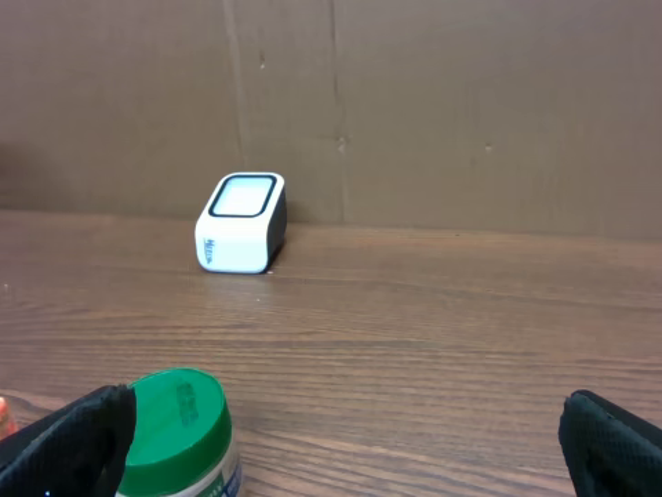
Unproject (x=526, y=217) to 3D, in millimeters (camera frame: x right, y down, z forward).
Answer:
(256, -41, 575)

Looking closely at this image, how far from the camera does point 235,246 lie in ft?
1.71

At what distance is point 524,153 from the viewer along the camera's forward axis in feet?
1.78

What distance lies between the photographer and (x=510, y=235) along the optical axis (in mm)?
583

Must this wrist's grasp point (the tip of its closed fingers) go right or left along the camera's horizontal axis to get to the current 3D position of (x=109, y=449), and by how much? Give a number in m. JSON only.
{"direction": "left", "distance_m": 0.047}

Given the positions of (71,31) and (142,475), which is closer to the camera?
(142,475)

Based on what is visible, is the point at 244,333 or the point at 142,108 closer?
the point at 244,333

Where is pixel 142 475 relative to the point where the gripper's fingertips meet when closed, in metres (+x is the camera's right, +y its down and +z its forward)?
(-0.091, 0.071, 0.117)

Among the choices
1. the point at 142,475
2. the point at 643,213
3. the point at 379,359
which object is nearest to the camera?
the point at 142,475

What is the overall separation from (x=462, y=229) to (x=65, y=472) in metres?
0.58

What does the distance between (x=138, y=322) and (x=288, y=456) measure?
9.38 inches

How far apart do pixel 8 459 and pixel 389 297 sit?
41.8 centimetres

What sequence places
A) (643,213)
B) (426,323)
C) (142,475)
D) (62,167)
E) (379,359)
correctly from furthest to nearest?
(62,167)
(643,213)
(426,323)
(379,359)
(142,475)

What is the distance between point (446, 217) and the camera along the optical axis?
0.61 m

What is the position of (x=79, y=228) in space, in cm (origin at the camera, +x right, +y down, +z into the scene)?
(-38.9, -3.1, 70.7)

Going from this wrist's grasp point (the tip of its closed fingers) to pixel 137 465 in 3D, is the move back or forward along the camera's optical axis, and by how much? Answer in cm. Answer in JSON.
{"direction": "forward", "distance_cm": 11.5}

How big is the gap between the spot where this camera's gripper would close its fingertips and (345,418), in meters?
0.25

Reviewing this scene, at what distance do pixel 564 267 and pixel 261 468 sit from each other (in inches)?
15.49

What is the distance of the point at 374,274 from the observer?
1.684ft

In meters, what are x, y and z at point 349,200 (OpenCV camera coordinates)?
(0.027, -0.068, 0.637)

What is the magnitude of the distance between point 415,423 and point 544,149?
384 millimetres

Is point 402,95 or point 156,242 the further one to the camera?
point 156,242

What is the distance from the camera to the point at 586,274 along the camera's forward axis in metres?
0.48

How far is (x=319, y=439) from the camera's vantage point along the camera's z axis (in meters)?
0.31

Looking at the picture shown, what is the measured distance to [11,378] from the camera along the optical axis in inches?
15.50

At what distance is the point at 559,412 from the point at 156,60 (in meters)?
0.64

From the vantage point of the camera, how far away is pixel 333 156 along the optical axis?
0.62 metres
